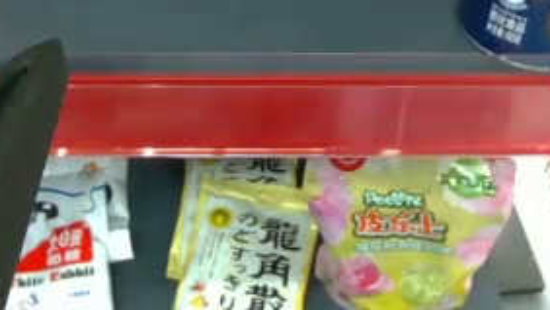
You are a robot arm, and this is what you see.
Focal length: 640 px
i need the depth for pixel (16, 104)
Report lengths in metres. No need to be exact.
The depth is 0.10 metres.

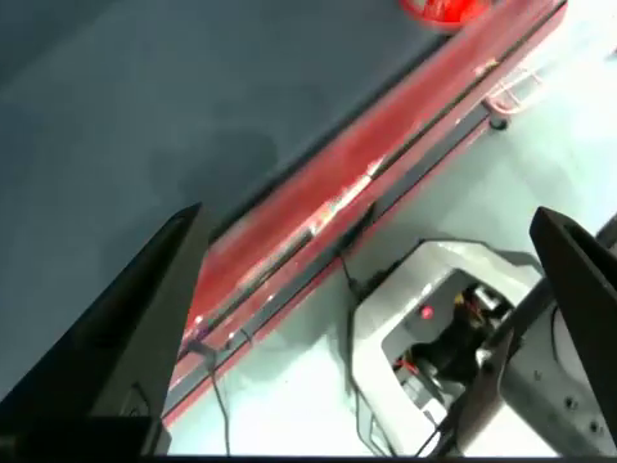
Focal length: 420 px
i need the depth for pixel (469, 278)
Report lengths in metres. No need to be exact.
The depth is 0.98 metres.

